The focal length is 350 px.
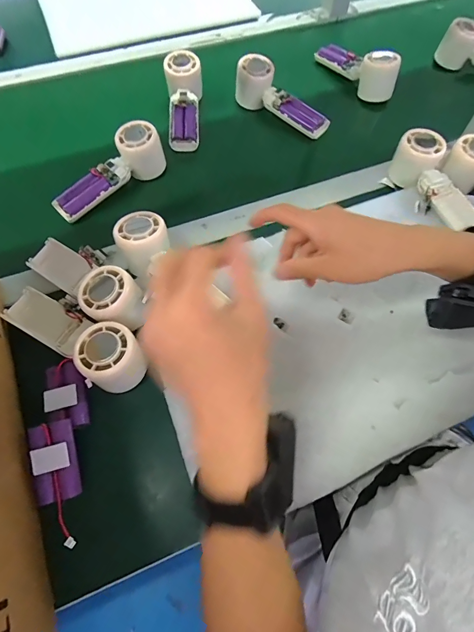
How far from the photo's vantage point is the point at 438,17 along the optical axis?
0.710 meters

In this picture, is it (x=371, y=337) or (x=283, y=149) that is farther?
(x=283, y=149)

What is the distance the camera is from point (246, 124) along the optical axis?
65.6cm

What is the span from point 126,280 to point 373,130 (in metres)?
0.515

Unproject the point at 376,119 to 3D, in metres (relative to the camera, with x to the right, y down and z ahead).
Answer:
(0.238, -0.336, 0.591)

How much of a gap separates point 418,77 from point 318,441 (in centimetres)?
64.5

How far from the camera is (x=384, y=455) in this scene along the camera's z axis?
31.9 centimetres

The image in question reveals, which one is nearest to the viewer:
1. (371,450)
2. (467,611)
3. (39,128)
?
(467,611)

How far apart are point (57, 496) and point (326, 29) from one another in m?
0.887

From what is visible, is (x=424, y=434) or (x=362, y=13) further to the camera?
(x=362, y=13)

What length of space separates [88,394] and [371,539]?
277 mm

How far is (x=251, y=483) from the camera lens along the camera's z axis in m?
0.215

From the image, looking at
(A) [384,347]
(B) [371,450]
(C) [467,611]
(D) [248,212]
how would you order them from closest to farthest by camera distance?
(C) [467,611], (B) [371,450], (A) [384,347], (D) [248,212]

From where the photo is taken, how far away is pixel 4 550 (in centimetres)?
23.3

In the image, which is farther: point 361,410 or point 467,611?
point 361,410

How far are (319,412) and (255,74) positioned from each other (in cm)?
50.5

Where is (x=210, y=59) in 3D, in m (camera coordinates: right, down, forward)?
(-0.048, -0.473, 0.640)

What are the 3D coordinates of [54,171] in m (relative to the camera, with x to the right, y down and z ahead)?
(-0.304, -0.241, 0.577)

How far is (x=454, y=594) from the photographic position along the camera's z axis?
17.3 cm

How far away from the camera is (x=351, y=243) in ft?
0.984

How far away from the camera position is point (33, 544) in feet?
0.895

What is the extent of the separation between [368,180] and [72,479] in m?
0.499

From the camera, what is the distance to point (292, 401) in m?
0.338
